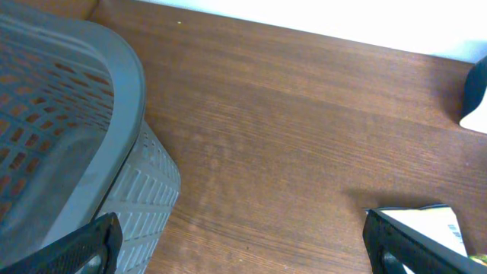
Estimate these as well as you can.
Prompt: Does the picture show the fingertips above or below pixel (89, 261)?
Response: The fingertips appear above pixel (89, 261) in the picture.

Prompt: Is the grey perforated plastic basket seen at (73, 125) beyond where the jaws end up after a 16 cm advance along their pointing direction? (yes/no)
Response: yes

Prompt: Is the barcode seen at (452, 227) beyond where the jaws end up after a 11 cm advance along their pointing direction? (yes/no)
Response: yes

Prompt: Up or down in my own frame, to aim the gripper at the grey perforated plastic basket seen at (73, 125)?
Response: Move the gripper down.

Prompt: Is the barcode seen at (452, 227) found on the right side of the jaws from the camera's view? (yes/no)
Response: yes

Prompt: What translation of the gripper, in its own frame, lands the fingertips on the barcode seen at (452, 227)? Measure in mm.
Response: You'd move 298 mm right, 197 mm down and 188 mm forward.

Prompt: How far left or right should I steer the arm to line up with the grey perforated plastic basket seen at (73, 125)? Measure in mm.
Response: Maybe 287 mm left.

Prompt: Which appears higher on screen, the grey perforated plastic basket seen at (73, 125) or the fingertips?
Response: The grey perforated plastic basket seen at (73, 125) is higher in the shot.

